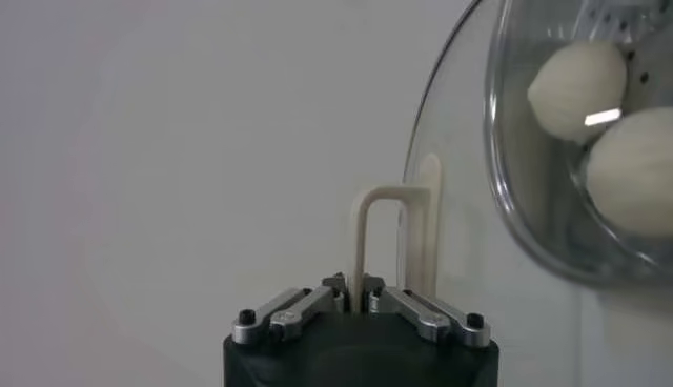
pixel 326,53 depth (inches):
21
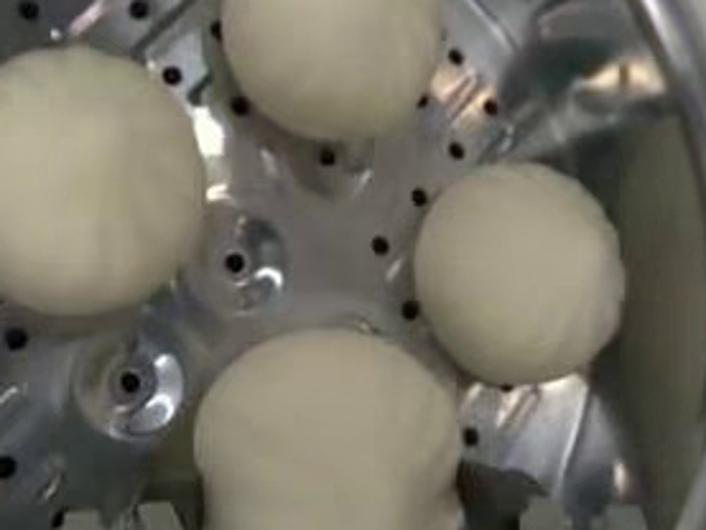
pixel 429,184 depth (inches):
12
